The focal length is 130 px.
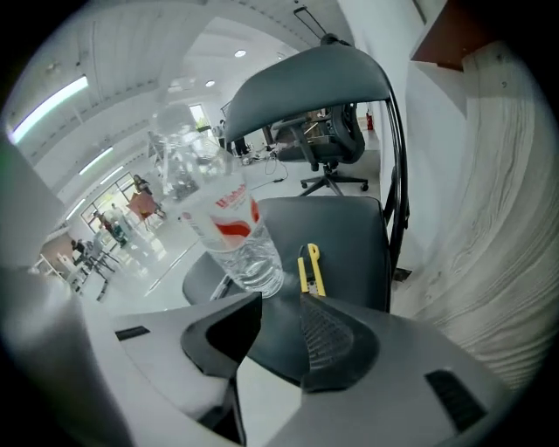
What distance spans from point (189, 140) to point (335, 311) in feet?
0.51

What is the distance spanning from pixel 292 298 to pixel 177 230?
2.30m

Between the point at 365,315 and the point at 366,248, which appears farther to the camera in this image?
the point at 366,248

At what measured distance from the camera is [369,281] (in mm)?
153

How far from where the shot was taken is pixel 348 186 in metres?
1.10

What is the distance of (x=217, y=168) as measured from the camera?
8.7 cm

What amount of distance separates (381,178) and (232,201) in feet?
4.03

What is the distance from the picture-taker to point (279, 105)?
0.24 metres

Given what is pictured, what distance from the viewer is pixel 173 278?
1.04 m

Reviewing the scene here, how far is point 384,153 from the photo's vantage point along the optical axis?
723mm

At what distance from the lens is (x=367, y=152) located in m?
1.00

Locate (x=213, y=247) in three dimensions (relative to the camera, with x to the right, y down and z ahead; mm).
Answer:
(-58, 18, 107)

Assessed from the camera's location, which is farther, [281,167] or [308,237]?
[281,167]

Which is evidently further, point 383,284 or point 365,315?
point 383,284

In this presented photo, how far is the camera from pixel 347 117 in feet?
2.01

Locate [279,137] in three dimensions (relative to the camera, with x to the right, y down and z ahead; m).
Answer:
(-0.026, -2.629, 3.431)

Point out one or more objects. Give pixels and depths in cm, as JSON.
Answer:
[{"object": "bottle", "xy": [224, 219], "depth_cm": 9.6}, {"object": "office chair", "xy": [327, 140], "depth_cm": 72.2}]

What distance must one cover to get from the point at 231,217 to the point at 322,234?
192mm
